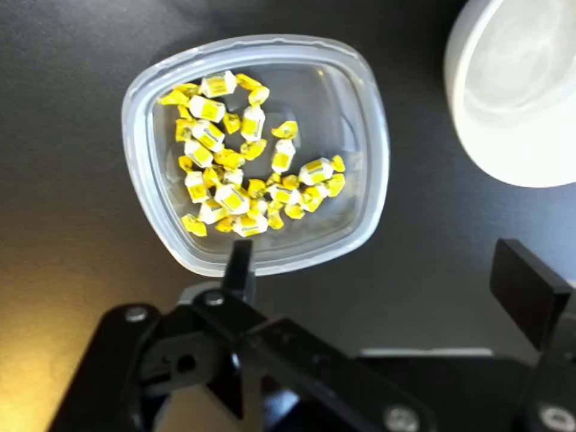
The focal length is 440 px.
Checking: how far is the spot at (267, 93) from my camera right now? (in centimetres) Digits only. 30.8
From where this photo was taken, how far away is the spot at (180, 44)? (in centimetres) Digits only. 29.3
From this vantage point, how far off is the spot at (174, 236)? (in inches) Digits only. 13.2
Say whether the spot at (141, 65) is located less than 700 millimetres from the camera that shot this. yes
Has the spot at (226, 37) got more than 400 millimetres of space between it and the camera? no
